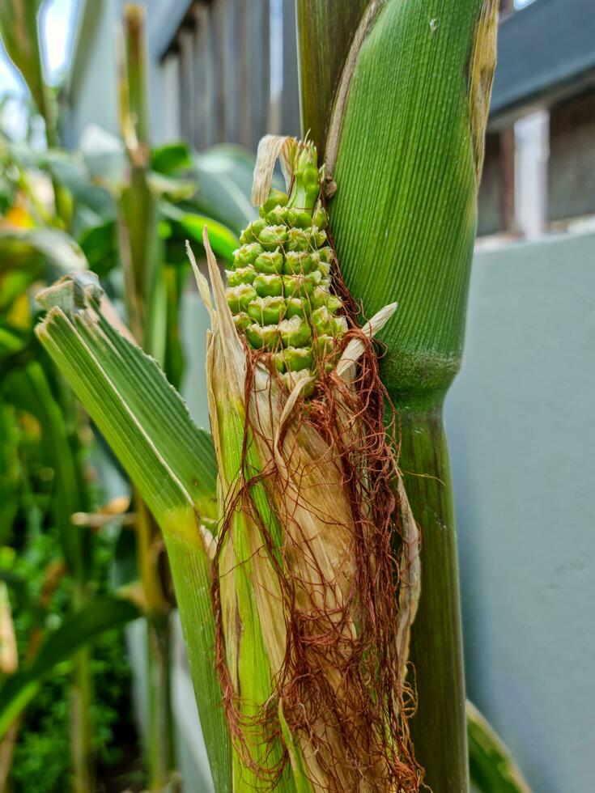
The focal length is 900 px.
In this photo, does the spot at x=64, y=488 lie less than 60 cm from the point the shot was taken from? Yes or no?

no

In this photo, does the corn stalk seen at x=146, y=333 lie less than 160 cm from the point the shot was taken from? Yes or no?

yes

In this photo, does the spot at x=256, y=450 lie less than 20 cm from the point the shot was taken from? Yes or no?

no

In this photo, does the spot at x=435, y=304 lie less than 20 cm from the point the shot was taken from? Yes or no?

no

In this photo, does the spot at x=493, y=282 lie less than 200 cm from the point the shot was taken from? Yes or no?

yes

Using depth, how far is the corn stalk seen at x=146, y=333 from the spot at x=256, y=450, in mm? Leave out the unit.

374

